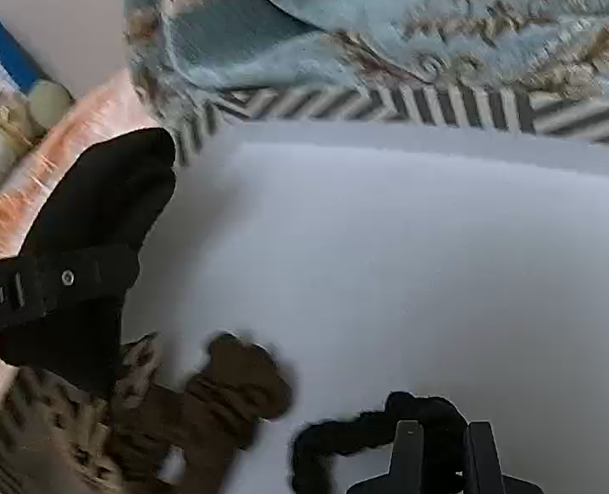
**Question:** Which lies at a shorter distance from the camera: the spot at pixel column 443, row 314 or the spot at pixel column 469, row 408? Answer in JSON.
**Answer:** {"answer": "spot at pixel column 469, row 408"}

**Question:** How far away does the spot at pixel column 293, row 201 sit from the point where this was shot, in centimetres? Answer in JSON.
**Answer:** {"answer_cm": 24.5}

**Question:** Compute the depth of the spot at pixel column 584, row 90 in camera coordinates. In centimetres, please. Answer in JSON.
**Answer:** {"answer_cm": 19.8}

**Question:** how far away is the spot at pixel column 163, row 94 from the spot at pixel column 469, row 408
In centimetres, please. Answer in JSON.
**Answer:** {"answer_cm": 32.1}

